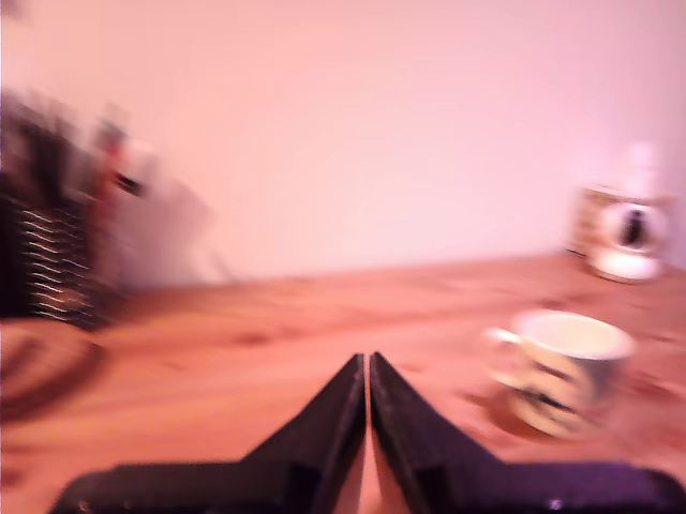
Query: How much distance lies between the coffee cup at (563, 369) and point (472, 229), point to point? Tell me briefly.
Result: roughly 51.1 cm
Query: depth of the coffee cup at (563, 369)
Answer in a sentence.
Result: I'd estimate 38.4 cm.
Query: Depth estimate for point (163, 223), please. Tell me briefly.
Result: 70.1 cm or so.
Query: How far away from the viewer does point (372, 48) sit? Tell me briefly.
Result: Looks like 68.6 cm.
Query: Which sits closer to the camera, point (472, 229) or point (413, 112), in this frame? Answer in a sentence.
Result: Point (413, 112) is nearer.
